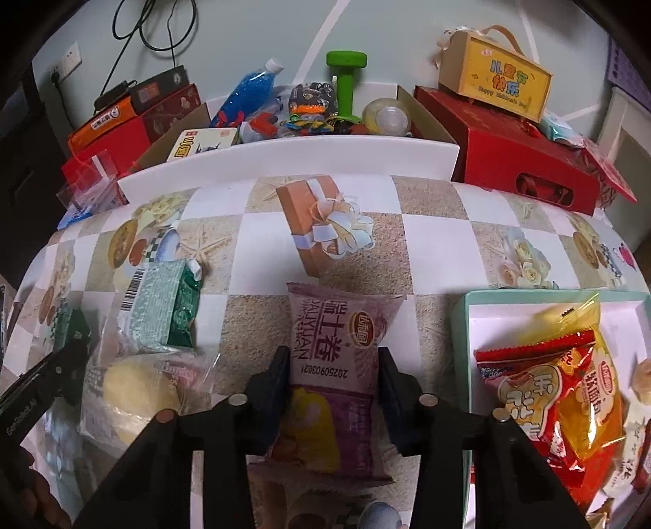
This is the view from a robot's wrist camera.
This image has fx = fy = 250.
estimated depth of the purple snack pack at <339, 349> ... 4.0 in
less depth (the light green wafer pack at <161, 301> vs the surface at <169, 162>) ... The light green wafer pack at <161, 301>
camera-nearest of the surface at <339, 152> and the surface at <240, 110> ... The surface at <339, 152>
dist the surface at <169, 162> to the surface at <240, 110> ... 8.7 in
depth reading for the surface at <372, 75> ... 13.7 in
the purple snack pack at <339, 349> / the light green wafer pack at <161, 301> distance ... 4.3 in
closer to viewer the surface at <457, 359> vs the surface at <199, 124> ... The surface at <457, 359>
d(the surface at <199, 124>, the surface at <339, 152>) ... 15.0 in
